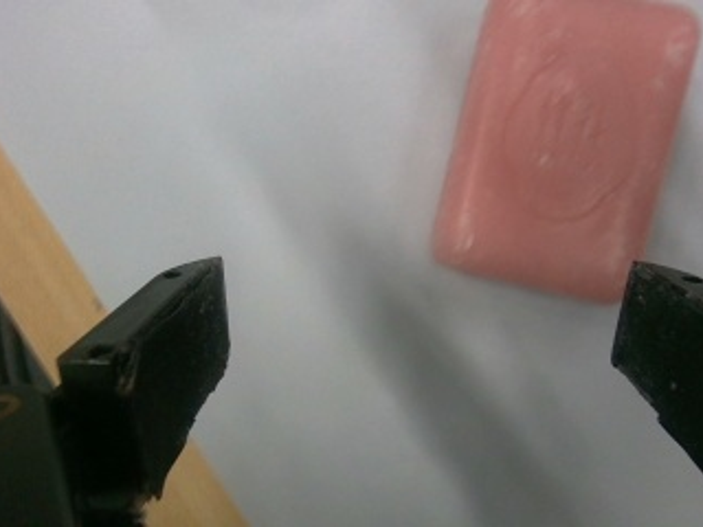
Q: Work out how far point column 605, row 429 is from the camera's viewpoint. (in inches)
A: Approximately 6 inches.
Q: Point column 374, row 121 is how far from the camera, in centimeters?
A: Point column 374, row 121 sits about 15 centimeters away.
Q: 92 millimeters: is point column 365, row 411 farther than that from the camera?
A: yes
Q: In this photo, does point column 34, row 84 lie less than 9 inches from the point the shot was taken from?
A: yes
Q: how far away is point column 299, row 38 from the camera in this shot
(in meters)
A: Depth: 0.15 meters.
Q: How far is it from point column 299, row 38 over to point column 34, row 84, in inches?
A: Around 4 inches.
